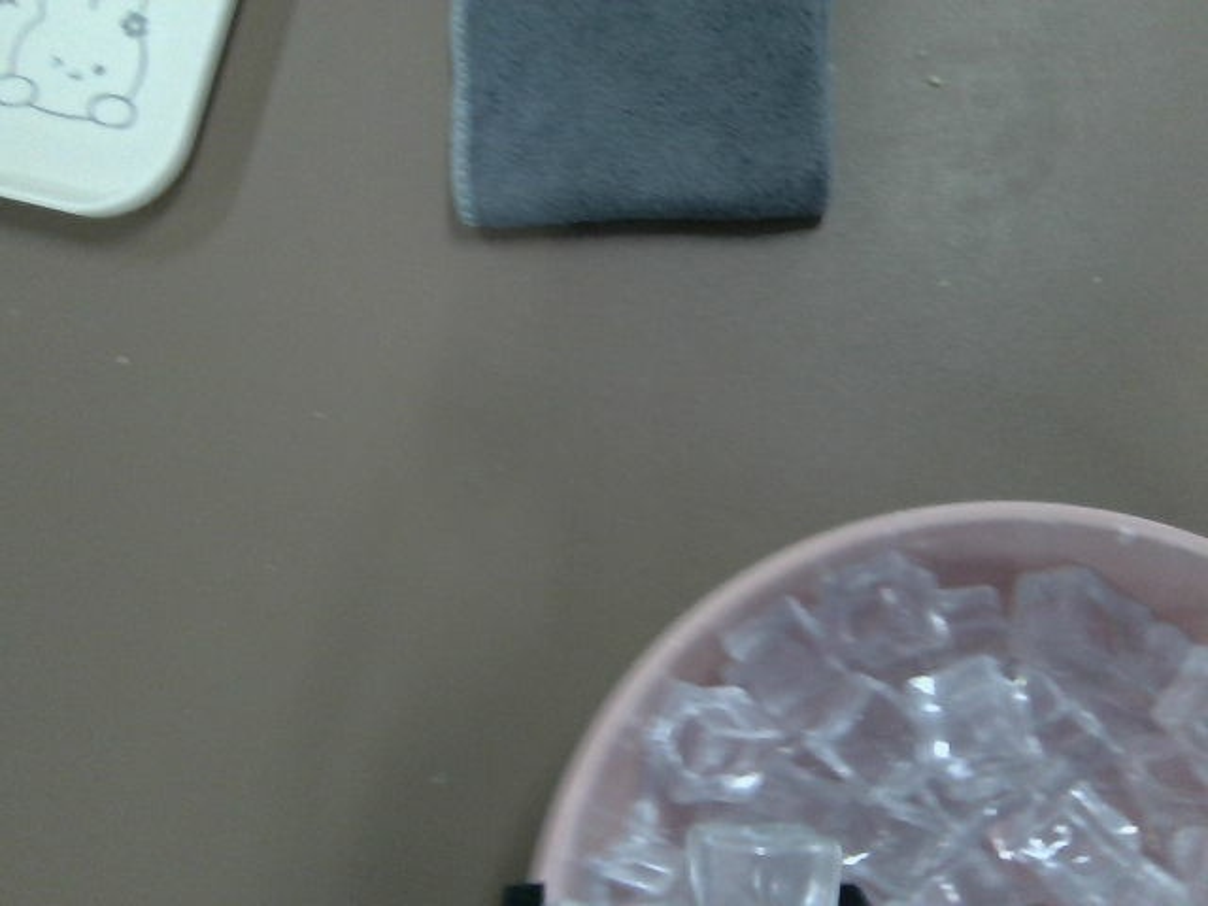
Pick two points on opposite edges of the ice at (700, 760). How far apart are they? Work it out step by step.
Real size ≈ 3.1 cm
Opposite edges: (680, 801), (738, 689)
Size in pixels = sqrt((738 - 680)^2 + (801 - 689)^2) = 126 px
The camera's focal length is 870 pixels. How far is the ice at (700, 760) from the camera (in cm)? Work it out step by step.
Distance = focal length * real size / size in pixels = 870 * 3.1 / 126 = 21.4 cm
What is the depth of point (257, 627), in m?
0.290
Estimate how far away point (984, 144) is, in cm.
28.5
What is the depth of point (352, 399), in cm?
29.6
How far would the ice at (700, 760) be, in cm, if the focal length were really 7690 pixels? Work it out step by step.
Distance = focal length * real size / size in pixels = 7690 * 3.1 / 126 = 189.2 cm
